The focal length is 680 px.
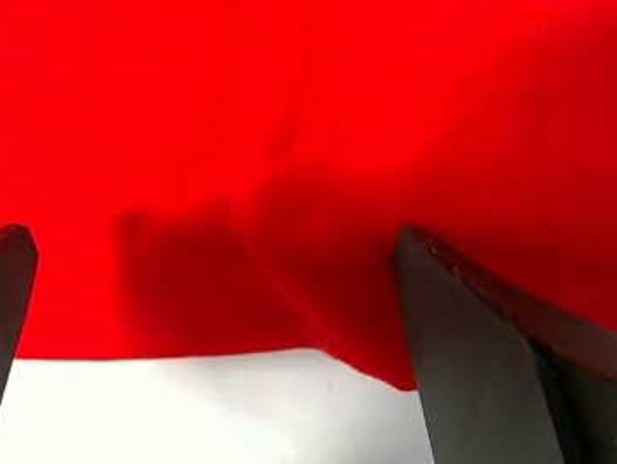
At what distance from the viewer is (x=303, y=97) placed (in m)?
0.149

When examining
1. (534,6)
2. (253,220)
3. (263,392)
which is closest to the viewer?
(534,6)

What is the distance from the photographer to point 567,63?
0.436 feet

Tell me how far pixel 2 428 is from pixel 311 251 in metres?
0.130

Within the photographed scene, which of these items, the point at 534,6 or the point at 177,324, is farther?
the point at 177,324

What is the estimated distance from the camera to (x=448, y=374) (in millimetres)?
122

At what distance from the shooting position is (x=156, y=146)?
0.160 meters

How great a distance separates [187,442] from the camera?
7.64 inches

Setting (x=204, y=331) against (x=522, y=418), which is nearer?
(x=522, y=418)

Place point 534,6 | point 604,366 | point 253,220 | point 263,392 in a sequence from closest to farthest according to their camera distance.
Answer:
point 604,366 → point 534,6 → point 253,220 → point 263,392

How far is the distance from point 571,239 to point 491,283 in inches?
1.39

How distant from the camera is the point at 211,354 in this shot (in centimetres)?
17.8

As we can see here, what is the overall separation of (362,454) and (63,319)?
85 millimetres

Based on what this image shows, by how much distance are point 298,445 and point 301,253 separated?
57mm

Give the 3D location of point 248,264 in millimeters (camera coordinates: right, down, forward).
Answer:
(-15, 7, 162)

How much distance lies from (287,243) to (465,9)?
0.063 m

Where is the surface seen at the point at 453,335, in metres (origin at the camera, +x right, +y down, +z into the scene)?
(0.024, 0.017, 0.118)

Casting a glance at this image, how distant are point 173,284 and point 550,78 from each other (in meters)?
0.097

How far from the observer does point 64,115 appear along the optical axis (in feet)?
0.541

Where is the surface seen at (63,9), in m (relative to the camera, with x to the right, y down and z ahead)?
(-0.061, -0.055, 0.159)

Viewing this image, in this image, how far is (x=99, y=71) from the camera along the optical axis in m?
0.160

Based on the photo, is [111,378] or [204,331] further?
[111,378]

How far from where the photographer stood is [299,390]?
17.7cm
